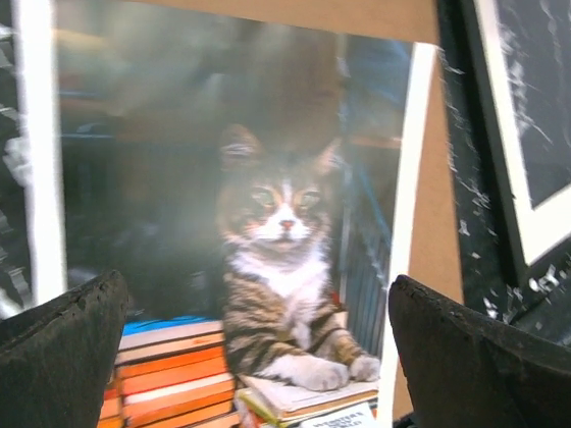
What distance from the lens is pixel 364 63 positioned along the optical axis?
13.78 inches

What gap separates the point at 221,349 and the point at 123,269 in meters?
0.099

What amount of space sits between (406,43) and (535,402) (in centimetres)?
34.2

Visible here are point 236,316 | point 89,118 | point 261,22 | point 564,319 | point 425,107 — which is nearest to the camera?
point 89,118

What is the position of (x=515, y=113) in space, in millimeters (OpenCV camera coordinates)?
(218, -95, 431)

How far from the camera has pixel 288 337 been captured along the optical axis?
361 millimetres

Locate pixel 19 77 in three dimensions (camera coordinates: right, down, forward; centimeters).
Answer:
(-15.7, -8.0, 25.3)

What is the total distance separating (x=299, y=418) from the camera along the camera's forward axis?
38.0 cm

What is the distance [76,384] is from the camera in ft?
0.346

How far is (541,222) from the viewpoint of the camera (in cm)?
46.5

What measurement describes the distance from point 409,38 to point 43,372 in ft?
1.181

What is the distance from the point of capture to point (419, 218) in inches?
15.76

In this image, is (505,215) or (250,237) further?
(505,215)

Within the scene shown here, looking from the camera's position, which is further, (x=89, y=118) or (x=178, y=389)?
(x=178, y=389)

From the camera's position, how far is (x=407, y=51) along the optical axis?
365 mm

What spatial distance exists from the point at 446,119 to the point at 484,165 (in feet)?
0.216

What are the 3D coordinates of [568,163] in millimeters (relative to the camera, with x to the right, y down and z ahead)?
(297, -53, 476)

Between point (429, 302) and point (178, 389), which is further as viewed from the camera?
point (178, 389)

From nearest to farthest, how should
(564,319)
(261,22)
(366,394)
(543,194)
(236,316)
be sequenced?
(261,22) < (236,316) < (366,394) < (543,194) < (564,319)

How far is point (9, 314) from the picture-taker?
27.0cm

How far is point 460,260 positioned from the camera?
1.417 feet

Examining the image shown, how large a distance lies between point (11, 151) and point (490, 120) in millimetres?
380

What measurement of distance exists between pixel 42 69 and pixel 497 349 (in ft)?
0.909
